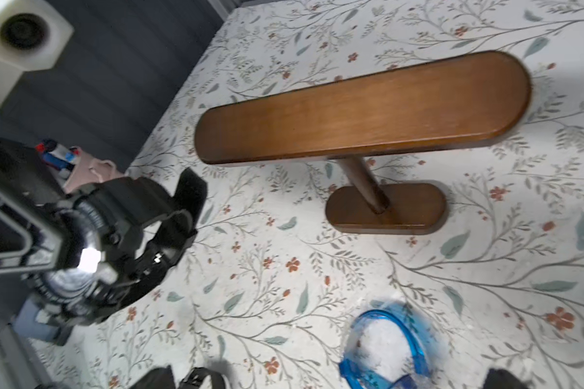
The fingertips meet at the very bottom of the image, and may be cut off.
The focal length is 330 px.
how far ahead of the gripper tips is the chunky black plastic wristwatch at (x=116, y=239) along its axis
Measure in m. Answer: 0.056 m
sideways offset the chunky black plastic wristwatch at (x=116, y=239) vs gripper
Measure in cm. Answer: 9.3 cm left
